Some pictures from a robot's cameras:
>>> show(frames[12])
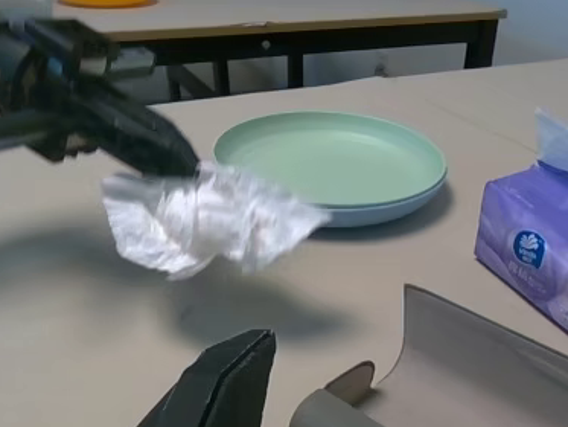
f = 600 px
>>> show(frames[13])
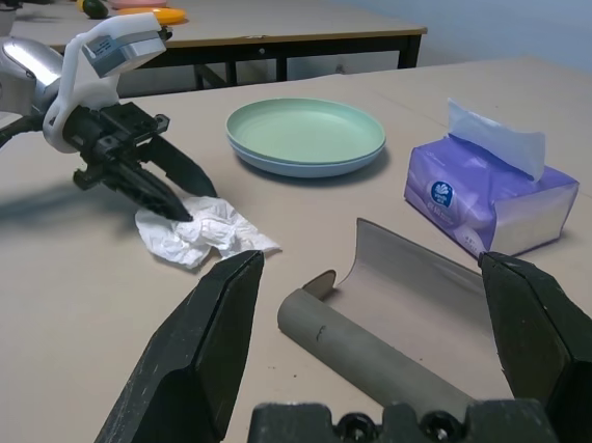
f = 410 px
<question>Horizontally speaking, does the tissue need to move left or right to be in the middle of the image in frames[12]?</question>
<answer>right</answer>
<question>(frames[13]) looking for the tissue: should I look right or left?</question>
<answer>right</answer>
